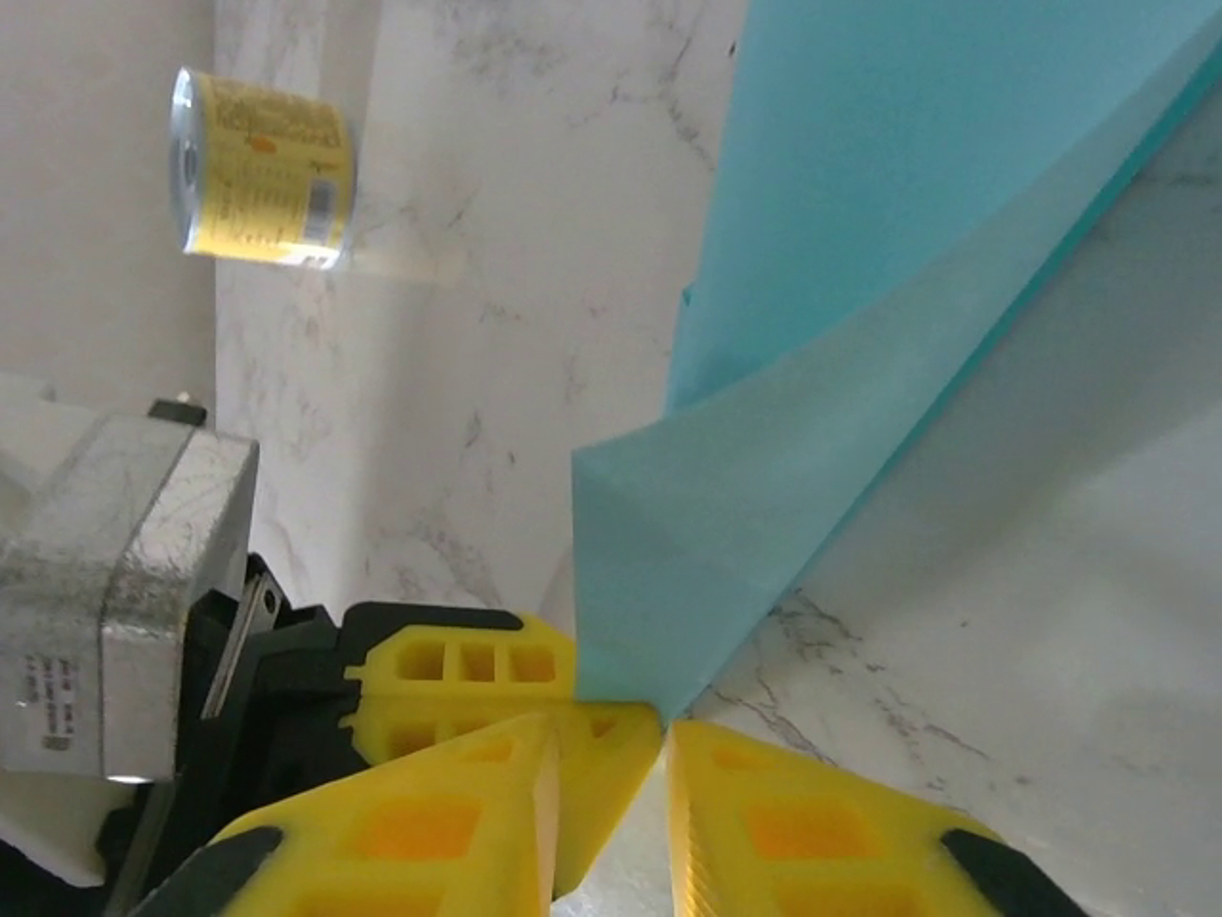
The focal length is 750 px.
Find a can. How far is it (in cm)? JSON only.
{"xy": [260, 157], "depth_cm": 30.4}
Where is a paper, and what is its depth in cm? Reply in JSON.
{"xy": [923, 153], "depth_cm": 11.4}
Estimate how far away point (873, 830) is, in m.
0.065
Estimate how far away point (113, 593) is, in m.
0.098
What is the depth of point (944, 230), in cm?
11.2
